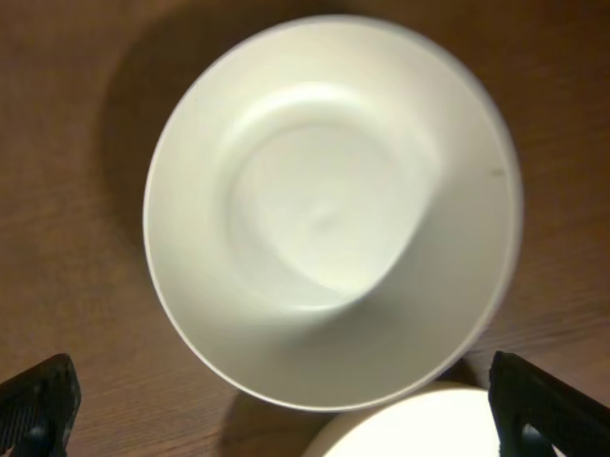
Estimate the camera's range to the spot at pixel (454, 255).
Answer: about 10.3 inches
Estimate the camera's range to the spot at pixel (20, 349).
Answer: about 8.6 inches
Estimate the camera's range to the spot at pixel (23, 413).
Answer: about 2.9 inches
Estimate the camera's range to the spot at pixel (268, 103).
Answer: about 9.2 inches
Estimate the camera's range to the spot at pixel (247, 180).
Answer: about 9.5 inches
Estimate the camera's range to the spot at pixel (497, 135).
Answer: about 9.1 inches
